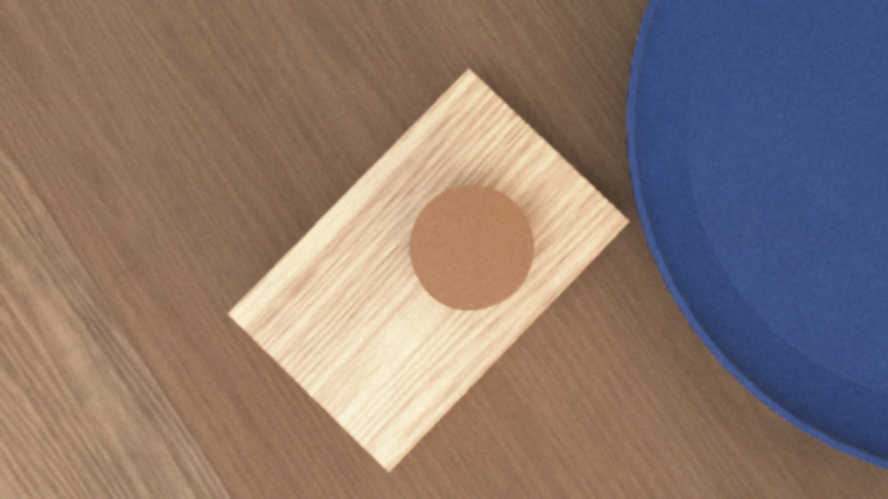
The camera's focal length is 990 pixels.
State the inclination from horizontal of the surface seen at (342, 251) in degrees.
0°
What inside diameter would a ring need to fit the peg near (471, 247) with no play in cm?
3 centimeters
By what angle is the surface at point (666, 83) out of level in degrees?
24°
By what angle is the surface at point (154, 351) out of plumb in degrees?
90°
